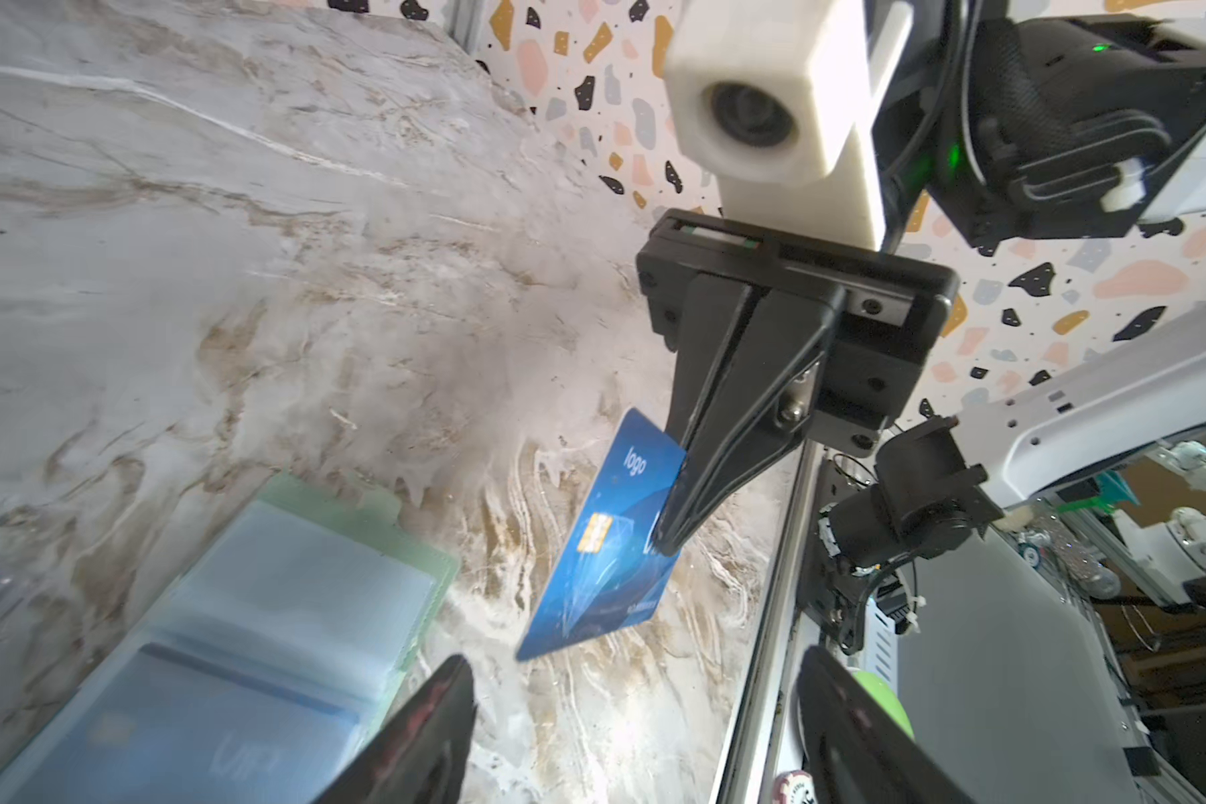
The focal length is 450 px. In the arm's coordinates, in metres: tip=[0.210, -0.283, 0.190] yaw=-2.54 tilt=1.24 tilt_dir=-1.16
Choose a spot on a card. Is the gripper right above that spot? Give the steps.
Card: at (610, 576)
Where the gripper would land: (443, 780)
Error right in the picture ≈ 0.000 m
Error up in the picture ≈ 0.026 m
Picture right, in the arm's axes = (cos(yaw), sin(yaw)) = (cos(-2.54), sin(-2.54)) = (-0.824, -0.566)
Picture up, in the arm's axes = (-sin(yaw), cos(yaw)) = (0.566, -0.824)
Move = error right × picture right + error up × picture up = 0.000 × (-0.824, -0.566) + 0.026 × (0.566, -0.824) = (0.015, -0.021) m
New position = tip + move = (0.210, -0.283) + (0.015, -0.021) = (0.225, -0.304) m
Length of the move = √(0.015² + (-0.021)²) = 0.026 m
Lined up (within 0.02 m)? 0.026 ≥ 0.02, so no
